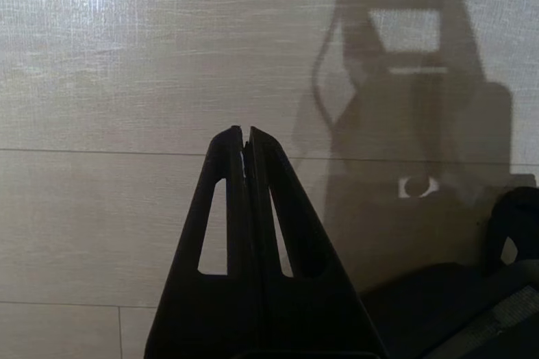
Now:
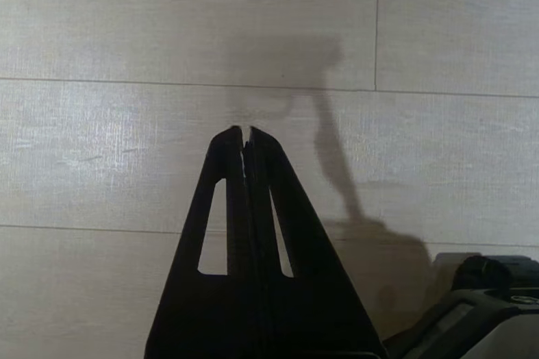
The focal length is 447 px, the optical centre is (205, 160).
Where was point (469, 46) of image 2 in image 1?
out of view
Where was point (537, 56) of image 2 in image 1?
out of view
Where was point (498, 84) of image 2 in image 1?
out of view
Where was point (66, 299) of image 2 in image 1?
[46, 227]
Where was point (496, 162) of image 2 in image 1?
out of view
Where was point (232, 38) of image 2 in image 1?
out of view
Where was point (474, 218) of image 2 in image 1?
[535, 135]
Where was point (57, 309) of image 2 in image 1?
[37, 238]
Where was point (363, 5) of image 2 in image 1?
out of view
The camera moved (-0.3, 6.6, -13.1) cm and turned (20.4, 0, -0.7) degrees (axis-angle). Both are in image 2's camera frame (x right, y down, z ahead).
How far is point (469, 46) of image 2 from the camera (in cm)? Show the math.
In image 1: out of view, so can't triangulate
Depth by eye: about 58.5 cm
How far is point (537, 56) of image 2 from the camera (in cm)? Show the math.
In image 1: out of view, so can't triangulate
Depth by eye: about 58.3 cm
